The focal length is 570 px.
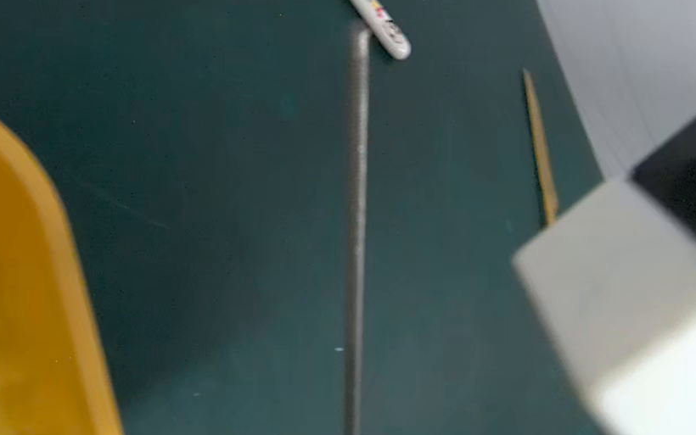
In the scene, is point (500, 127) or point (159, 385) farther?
point (500, 127)

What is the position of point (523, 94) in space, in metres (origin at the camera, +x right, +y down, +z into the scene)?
(0.151, -0.101, 0.482)

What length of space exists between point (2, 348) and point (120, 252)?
5.6 centimetres

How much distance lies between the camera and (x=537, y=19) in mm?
540

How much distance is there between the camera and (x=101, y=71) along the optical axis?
0.240 meters

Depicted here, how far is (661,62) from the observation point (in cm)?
52.5

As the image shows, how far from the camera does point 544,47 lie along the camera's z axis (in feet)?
1.763

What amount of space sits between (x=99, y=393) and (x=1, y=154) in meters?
0.064

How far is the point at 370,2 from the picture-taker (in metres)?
0.359

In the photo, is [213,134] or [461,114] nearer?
[213,134]

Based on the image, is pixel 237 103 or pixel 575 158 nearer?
pixel 237 103

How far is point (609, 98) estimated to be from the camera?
1.840 feet

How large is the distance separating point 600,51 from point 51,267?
0.545 meters

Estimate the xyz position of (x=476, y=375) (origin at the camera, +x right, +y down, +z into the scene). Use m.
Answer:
(0.079, 0.089, 0.360)

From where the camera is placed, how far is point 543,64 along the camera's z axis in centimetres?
52.7

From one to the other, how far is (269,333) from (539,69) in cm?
37.5

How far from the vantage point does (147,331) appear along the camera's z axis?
0.228 meters
